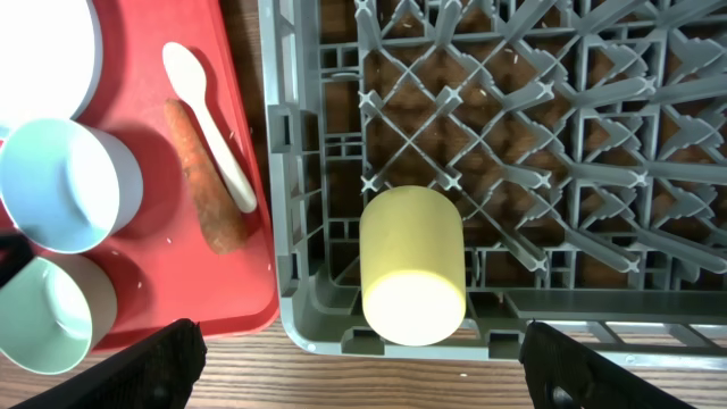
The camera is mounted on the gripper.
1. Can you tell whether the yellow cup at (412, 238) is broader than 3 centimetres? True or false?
True.
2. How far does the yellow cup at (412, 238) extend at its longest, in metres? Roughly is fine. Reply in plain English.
At full length, the yellow cup at (412, 238) measures close to 0.09 metres.
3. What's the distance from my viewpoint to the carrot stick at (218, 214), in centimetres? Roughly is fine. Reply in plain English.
The z-distance from the camera to the carrot stick at (218, 214) is 31 centimetres.
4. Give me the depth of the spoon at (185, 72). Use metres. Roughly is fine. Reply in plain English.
From where the picture was taken, the spoon at (185, 72) is about 0.32 metres away.
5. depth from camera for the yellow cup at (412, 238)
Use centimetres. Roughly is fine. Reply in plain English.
Along the camera's viewing axis, the yellow cup at (412, 238) is 20 centimetres out.
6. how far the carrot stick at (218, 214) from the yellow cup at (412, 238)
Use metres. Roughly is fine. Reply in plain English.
The distance of the carrot stick at (218, 214) from the yellow cup at (412, 238) is about 0.18 metres.
